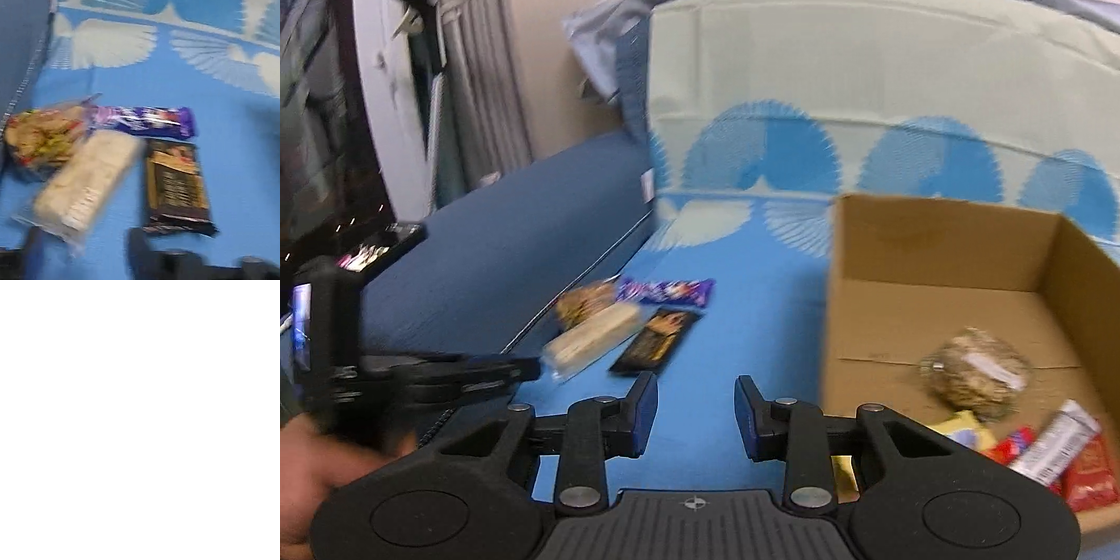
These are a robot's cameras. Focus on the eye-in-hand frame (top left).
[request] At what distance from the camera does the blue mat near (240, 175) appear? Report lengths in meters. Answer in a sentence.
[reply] The estimated depth of the blue mat near (240, 175) from the camera is 0.317 m.
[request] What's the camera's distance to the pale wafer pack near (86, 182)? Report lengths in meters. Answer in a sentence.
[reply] Relative to the camera, the pale wafer pack near (86, 182) sits at a depth of 0.249 m.
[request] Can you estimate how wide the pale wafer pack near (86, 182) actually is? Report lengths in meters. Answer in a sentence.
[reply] Side to side, the width of the pale wafer pack near (86, 182) is about 0.041 m.
